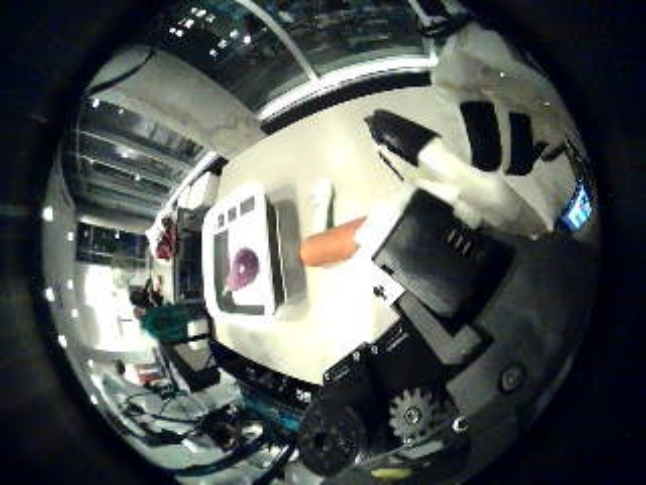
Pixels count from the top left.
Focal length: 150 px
Camera distance of the surface at column 289, row 166?
=> approx. 495 mm
Tell me the distance from the camera to the surface at column 212, row 247.
=> approx. 480 mm
Which is at a greater distance from the camera, the surface at column 229, row 257 or the surface at column 350, row 342?
=> the surface at column 229, row 257
Please tell me the depth of the surface at column 279, row 257 as seen from the camera.
=> approx. 414 mm
please estimate depth for the surface at column 237, row 346
=> approx. 507 mm
Please report the distance between the lens and the surface at column 243, row 336.
=> approx. 496 mm
Could you work out the distance between the surface at column 350, row 342 and the surface at column 243, row 336?
=> approx. 430 mm
